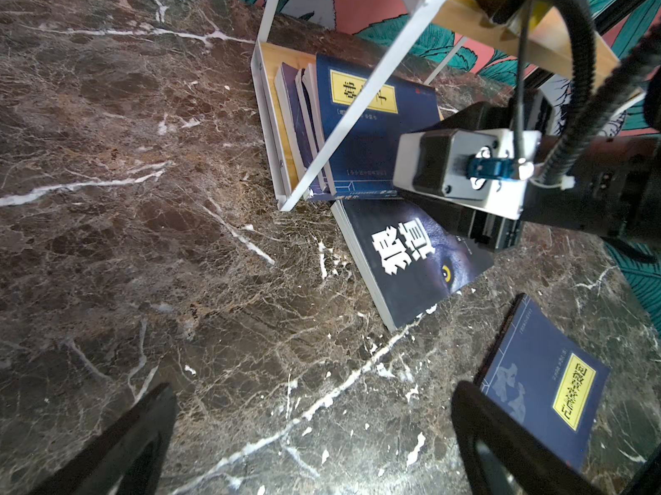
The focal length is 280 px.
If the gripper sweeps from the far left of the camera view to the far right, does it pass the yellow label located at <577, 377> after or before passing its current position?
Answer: after
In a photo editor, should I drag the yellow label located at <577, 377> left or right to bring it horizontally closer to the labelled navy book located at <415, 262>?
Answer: left
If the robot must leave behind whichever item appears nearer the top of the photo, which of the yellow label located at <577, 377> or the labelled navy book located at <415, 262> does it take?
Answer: the yellow label
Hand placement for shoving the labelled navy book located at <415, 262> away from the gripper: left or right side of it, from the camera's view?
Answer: left
